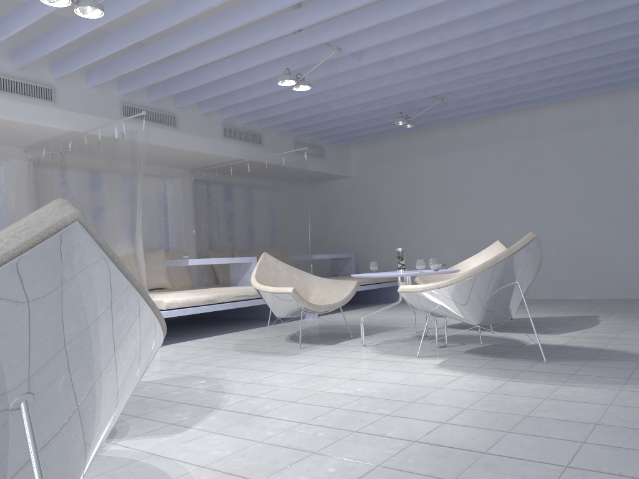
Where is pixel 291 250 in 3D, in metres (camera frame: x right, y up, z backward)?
(-0.33, -0.13, -6.54)

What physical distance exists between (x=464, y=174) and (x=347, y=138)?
1884 millimetres

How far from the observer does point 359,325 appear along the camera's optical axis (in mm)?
5416

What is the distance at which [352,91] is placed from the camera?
6044mm

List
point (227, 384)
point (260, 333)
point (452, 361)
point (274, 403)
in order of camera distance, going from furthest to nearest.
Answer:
point (260, 333)
point (452, 361)
point (227, 384)
point (274, 403)

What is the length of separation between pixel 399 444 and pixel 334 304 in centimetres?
254

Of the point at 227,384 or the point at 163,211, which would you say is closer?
the point at 227,384

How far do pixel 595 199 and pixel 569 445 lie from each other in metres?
5.87

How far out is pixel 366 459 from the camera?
5.91ft

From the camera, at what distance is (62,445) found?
0.95m

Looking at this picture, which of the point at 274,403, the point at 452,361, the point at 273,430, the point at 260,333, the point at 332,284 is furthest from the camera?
the point at 260,333

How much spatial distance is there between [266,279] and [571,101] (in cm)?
489

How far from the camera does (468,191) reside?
7.91 metres

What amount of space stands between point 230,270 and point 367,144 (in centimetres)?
333

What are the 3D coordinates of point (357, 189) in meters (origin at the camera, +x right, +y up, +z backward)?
(0.62, 0.81, -9.02)

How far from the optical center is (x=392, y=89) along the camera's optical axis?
20.2ft

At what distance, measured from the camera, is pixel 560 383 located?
266 centimetres

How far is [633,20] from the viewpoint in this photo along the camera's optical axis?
4458 mm

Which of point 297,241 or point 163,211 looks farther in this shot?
point 163,211

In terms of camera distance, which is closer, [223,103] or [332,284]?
[332,284]

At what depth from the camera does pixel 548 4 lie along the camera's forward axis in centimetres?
417

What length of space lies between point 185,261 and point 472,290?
3608 millimetres

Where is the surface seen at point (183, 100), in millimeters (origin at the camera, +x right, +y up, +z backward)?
(-1507, 1541, -6115)
